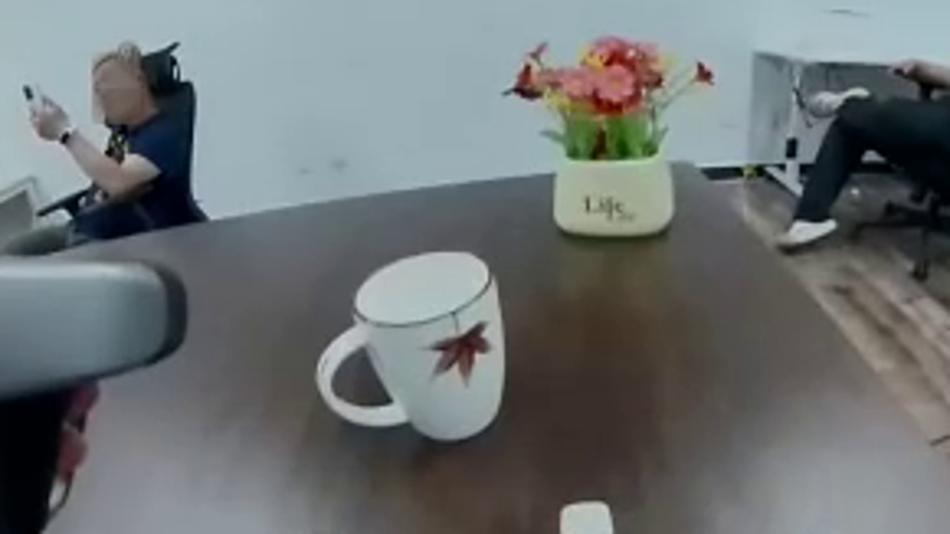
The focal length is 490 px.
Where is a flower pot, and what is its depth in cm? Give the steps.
Location: (601, 201)
Edges: (555, 198), (673, 198)
Size in the image = 673 - 555 = 118 px
Real size ≈ 11.6 cm
Depth = focal length · real size / size in the image = 490 · 11.6 / 118 = 48.2 cm
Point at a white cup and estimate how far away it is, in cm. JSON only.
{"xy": [427, 329], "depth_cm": 22.7}
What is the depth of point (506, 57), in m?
2.379
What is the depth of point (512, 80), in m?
2.440
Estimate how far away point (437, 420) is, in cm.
26.3
